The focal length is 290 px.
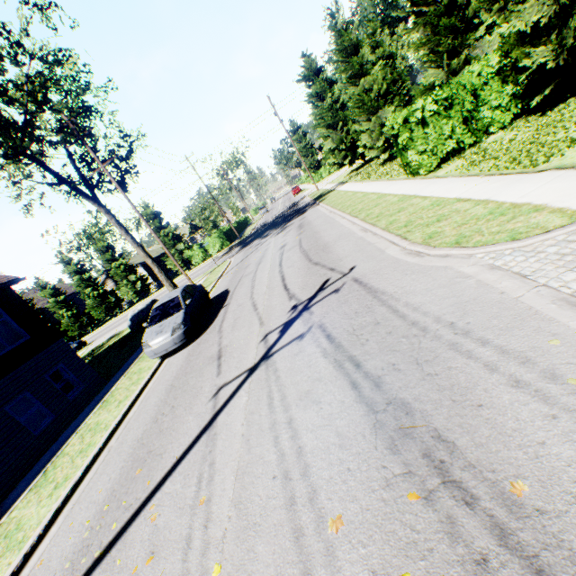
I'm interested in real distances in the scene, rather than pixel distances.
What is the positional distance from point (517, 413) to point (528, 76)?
12.9 meters

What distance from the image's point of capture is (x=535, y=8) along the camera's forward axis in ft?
28.6

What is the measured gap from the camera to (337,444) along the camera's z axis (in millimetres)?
3484

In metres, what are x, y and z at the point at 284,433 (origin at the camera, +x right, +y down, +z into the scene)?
(-0.04, 2.07, 4.11)

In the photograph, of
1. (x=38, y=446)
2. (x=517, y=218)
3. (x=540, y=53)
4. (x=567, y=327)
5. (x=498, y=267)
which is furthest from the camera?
(x=38, y=446)

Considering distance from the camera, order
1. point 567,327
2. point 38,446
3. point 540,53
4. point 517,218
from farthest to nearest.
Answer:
point 38,446
point 540,53
point 517,218
point 567,327

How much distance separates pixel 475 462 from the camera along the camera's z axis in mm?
2547

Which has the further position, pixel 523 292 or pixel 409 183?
pixel 409 183

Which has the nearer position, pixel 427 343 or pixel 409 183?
pixel 427 343

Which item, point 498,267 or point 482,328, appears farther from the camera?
point 498,267

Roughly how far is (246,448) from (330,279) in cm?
515

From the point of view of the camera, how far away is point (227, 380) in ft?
21.3

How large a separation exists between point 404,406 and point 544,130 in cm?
1056

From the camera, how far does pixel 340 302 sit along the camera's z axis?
21.9ft

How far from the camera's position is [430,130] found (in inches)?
507

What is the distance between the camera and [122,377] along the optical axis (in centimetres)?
1132

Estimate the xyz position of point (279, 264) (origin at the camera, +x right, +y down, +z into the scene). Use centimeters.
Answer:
(-40, -113, 1360)

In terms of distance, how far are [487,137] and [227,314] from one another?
13.3m

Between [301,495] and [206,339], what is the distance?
7.36 meters

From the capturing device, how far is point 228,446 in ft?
14.9

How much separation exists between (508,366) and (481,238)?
10.5ft

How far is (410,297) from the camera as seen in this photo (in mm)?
5266

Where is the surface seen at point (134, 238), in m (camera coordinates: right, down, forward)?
(-11.38, -3.64, 21.36)
